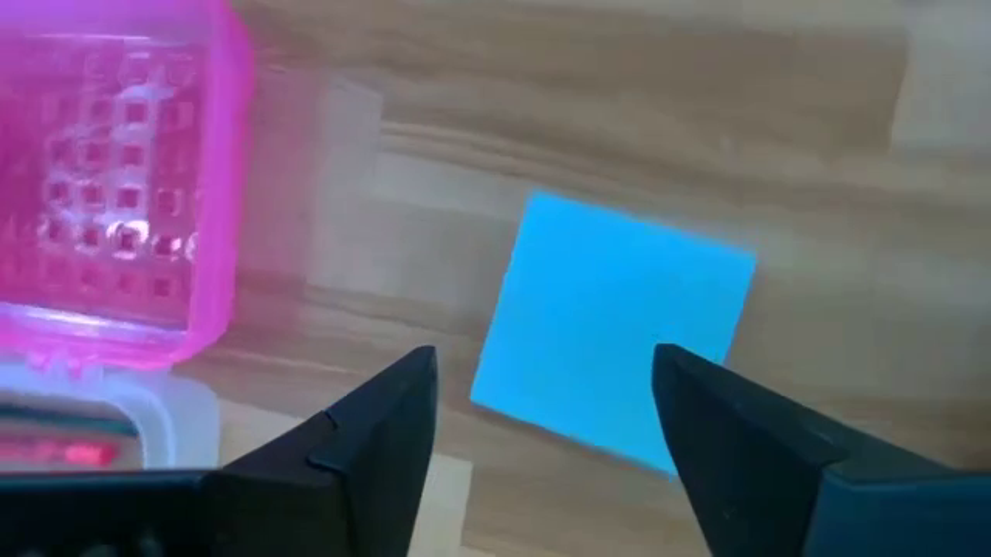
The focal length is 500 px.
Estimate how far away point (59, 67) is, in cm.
20.3
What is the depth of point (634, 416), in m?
0.168
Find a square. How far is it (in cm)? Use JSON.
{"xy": [621, 285], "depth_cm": 16.8}
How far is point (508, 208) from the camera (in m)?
0.179
